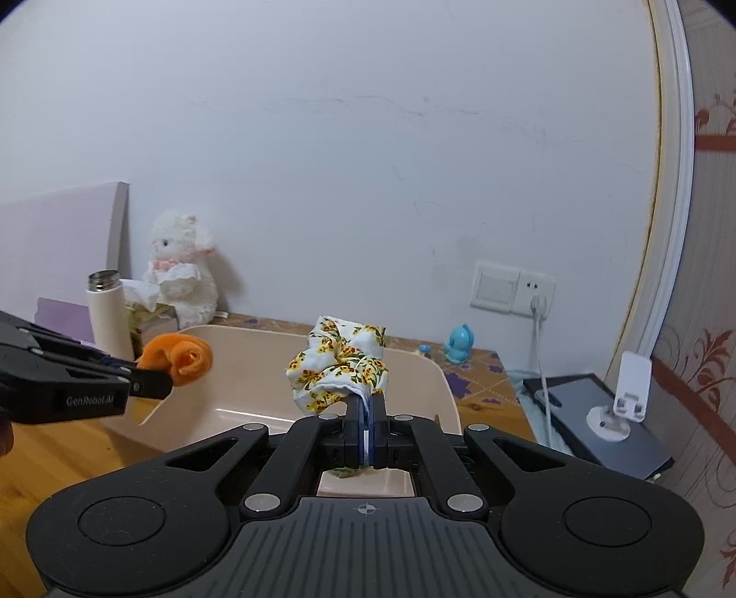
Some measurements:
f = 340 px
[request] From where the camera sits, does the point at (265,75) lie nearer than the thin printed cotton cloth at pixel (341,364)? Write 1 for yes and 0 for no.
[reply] 0
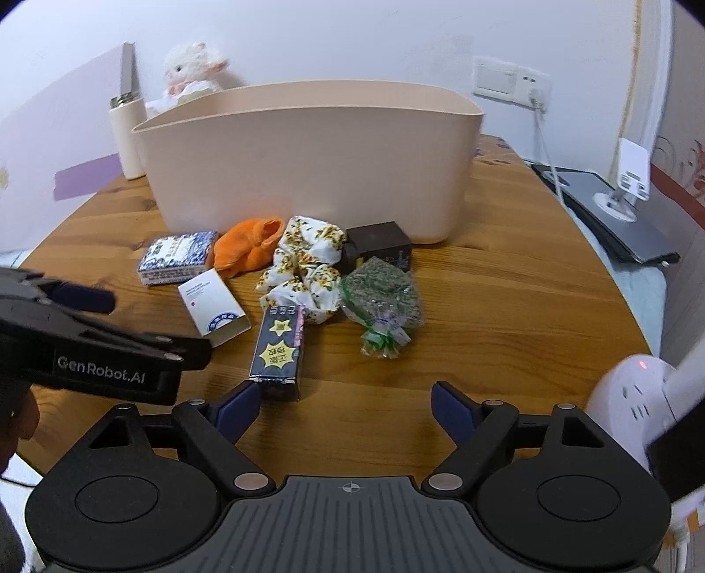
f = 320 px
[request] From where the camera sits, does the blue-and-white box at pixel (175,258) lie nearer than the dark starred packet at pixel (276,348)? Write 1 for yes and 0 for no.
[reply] 0
